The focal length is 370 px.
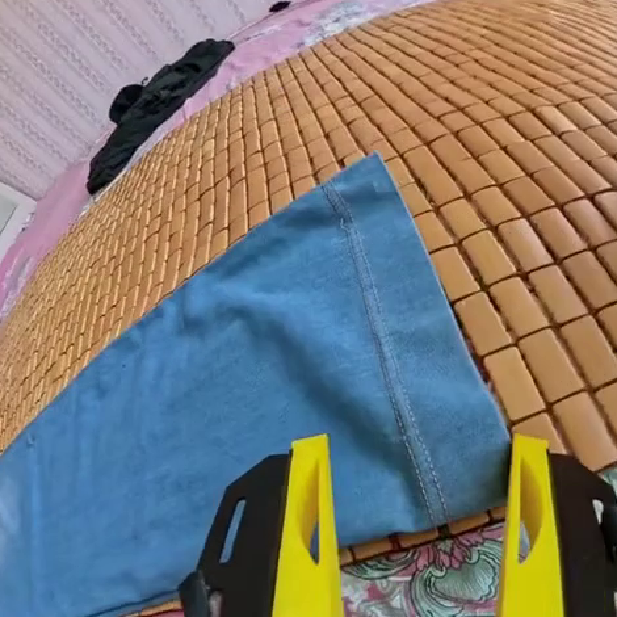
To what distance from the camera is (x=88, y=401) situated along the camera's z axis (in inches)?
14.50

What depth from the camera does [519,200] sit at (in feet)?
0.73

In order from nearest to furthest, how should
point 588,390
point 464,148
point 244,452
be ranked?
point 588,390 → point 244,452 → point 464,148

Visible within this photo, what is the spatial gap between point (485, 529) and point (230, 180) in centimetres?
44.0

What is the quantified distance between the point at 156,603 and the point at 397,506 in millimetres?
202

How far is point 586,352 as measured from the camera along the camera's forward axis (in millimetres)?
149

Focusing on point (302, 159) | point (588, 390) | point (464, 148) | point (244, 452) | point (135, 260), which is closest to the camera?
point (588, 390)

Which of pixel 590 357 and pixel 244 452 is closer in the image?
pixel 590 357

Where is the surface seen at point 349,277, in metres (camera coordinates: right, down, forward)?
(0.026, -0.020, 0.243)

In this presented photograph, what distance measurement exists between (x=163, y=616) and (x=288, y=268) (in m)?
0.27

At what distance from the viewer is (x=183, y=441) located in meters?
0.25

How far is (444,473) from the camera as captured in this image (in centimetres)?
14.3

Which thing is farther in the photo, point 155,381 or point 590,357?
point 155,381

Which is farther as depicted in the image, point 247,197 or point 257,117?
point 257,117

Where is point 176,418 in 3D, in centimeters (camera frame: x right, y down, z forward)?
(-10.3, 7.5, 27.0)

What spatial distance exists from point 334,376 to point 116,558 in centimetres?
23.7

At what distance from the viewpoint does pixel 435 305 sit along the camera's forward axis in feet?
0.64

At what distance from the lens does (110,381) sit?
0.36 meters

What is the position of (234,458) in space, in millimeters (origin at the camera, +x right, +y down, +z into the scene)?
(-50, 89, 219)

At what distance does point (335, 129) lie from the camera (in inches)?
15.52

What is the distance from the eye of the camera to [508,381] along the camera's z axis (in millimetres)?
162

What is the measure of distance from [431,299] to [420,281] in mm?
16

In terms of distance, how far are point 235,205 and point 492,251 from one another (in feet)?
0.91
